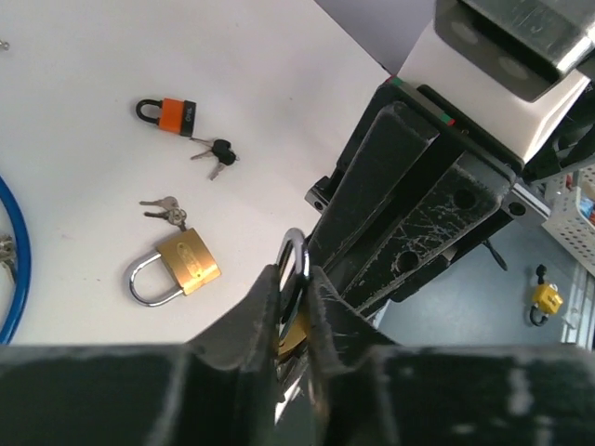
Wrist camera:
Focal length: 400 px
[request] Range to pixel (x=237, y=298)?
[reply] 499 millimetres
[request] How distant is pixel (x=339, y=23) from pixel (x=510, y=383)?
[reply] 847 millimetres
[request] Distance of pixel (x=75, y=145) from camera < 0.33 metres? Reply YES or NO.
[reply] NO
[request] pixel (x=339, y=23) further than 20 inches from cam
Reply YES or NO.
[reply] YES
